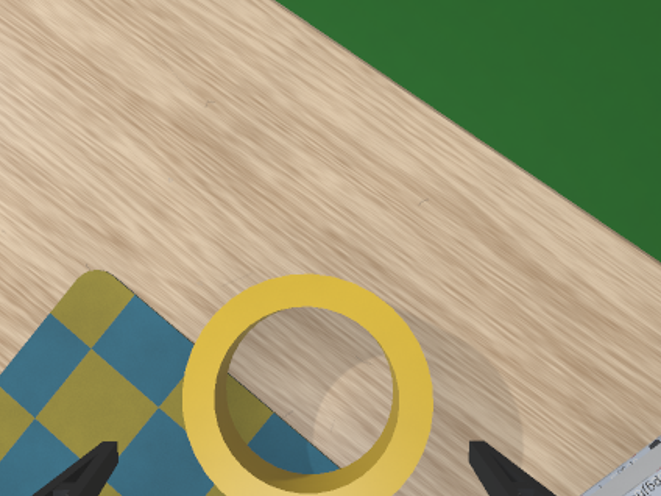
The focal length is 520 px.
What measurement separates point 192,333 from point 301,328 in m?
0.051

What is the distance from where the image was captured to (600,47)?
3.793 ft

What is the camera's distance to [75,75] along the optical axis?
9.95 inches

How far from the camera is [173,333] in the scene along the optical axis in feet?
0.779

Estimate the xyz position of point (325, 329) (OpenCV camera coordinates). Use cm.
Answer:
(-0.3, 3.8, 23.9)

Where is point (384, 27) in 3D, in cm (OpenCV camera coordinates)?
(11.0, -46.8, 116.6)

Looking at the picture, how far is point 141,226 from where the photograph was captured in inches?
9.63

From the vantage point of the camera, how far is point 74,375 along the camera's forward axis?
0.236 m

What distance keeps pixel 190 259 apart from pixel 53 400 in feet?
0.304

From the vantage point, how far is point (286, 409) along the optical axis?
23.5 cm

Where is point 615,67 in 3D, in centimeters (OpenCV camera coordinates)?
(58.2, -36.6, 115.1)

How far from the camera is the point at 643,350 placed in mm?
237

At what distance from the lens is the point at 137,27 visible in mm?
255

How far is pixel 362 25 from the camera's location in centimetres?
116.7
